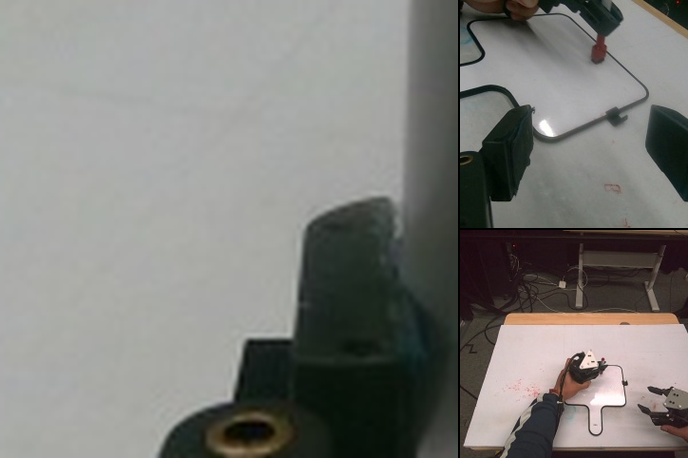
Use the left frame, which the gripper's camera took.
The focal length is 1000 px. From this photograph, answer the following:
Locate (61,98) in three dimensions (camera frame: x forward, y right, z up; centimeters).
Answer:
(27.3, -4.1, 3.3)

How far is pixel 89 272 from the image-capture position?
217mm

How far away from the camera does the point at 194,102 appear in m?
0.257

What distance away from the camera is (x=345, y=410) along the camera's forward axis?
77 millimetres

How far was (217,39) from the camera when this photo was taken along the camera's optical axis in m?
0.278

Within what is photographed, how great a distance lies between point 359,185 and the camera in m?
0.216

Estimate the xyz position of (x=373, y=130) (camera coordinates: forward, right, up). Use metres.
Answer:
(0.230, 0.034, 0.022)

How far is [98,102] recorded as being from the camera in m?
0.268

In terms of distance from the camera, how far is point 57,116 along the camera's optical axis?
0.267 meters

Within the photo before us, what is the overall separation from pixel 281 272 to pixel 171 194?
4.0 centimetres

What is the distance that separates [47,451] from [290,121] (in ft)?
0.326

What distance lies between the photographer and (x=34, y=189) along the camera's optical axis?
0.245 m

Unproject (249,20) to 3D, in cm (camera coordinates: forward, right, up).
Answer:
(28.1, 0.7, 5.6)

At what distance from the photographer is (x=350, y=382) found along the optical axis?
7.7 centimetres
